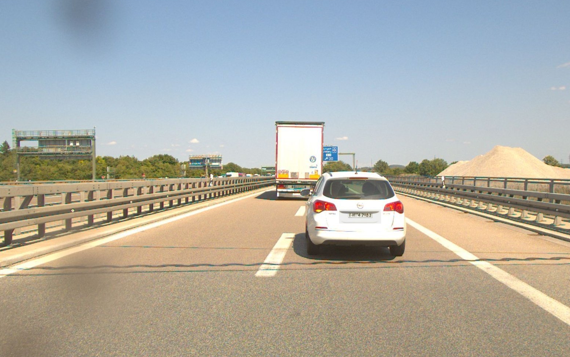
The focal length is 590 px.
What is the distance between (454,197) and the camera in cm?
3185

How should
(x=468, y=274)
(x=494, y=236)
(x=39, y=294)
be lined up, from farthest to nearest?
(x=494, y=236)
(x=468, y=274)
(x=39, y=294)

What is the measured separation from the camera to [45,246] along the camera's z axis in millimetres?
11311

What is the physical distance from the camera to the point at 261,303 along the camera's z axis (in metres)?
6.85

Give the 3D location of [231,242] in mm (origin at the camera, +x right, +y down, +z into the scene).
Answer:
(-1129, 1285, 12652)

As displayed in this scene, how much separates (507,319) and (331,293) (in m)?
2.18

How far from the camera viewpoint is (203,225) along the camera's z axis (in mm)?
16481

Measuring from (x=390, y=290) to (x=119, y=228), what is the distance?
9.28 metres

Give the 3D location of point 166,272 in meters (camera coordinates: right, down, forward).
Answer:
(-1.75, 1.33, 8.89)

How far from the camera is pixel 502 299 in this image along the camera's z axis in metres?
7.07

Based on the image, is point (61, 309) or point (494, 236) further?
point (494, 236)

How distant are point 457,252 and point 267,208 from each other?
13.9 meters

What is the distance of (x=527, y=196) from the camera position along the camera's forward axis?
18.6m

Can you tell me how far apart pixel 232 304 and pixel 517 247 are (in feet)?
24.4

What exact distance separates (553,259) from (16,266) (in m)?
8.96

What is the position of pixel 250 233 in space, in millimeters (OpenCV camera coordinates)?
(-838, 1273, 14444)

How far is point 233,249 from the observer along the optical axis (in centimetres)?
1164

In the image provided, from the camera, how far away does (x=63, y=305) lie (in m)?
6.85

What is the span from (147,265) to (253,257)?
1835 mm

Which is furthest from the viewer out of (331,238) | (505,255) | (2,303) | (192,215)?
(192,215)

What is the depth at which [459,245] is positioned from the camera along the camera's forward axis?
40.4 ft

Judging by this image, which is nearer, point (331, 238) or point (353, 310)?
point (353, 310)

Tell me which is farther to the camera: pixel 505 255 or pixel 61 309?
pixel 505 255
